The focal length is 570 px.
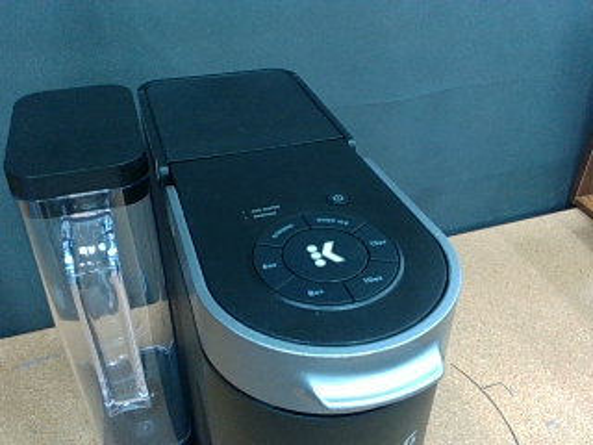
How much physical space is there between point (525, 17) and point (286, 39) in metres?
0.309

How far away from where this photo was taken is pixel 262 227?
10.82 inches

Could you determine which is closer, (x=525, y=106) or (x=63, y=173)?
(x=63, y=173)

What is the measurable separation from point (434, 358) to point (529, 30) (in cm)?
60.7

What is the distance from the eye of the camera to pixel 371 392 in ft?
0.696

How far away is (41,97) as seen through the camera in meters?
0.388

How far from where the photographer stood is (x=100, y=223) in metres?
0.325

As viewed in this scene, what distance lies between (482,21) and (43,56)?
48.1 centimetres

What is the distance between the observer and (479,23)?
675 millimetres

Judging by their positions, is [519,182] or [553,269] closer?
[553,269]

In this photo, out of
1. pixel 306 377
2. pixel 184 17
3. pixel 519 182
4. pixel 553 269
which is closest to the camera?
pixel 306 377

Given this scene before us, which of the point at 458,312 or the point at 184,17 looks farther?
the point at 458,312

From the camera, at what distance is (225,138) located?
34.9 cm

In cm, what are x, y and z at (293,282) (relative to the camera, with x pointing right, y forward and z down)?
(-0.5, 24.1, 2.6)

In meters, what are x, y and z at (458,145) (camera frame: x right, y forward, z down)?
(0.202, 0.752, -0.101)

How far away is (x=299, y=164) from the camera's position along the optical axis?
326mm

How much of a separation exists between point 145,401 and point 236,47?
1.175 feet

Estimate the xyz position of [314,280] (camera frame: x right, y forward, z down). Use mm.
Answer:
(4, 242, 25)

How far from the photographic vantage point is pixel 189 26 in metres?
0.543

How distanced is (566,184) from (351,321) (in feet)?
2.476

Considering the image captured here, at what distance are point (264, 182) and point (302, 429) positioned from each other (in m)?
0.132

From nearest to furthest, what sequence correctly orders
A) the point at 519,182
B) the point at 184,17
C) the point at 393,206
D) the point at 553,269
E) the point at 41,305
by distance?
the point at 393,206
the point at 184,17
the point at 41,305
the point at 553,269
the point at 519,182

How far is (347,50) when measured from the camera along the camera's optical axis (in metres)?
0.628
